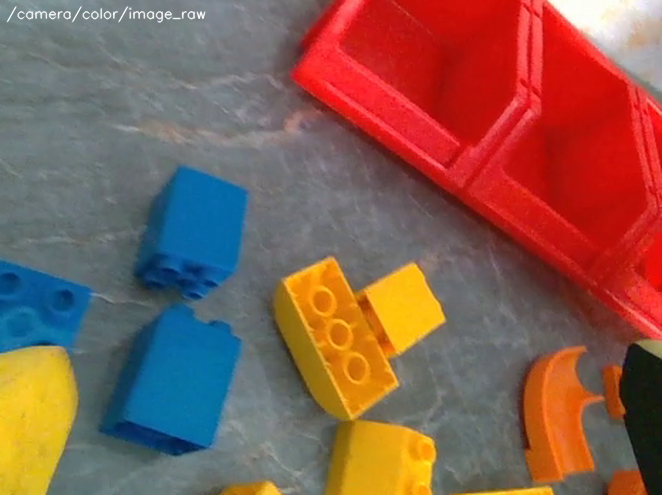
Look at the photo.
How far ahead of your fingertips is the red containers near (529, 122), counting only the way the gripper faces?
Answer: Around 9.2 in forward.
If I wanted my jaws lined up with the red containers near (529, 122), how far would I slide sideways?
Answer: About 4.2 in to the right.
